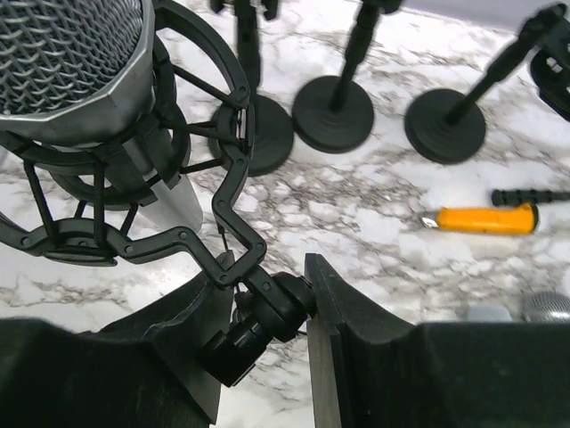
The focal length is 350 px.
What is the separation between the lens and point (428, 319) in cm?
39.6

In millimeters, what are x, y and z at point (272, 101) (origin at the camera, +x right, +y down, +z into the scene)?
(-18, -148, 441)

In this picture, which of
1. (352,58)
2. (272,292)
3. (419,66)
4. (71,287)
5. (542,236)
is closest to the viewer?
(272,292)

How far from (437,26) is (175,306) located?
0.59 m

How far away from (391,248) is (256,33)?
274mm

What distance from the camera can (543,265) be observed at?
42.6 cm

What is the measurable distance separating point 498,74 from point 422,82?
0.14m

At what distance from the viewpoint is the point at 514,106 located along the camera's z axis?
1.606ft

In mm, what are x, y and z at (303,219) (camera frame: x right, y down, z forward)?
(19, 2, 417)

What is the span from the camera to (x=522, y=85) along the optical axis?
0.50 metres

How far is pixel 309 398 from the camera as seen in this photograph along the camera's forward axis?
14.31 inches

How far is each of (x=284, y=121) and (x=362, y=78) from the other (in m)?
0.14

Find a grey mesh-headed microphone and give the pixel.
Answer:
[62, 45]

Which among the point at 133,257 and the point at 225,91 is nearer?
the point at 133,257

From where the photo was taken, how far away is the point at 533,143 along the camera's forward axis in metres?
0.47

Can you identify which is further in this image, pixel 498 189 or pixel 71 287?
pixel 498 189

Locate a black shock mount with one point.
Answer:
(191, 134)

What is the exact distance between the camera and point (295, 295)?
12.0 centimetres

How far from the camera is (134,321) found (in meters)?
0.08
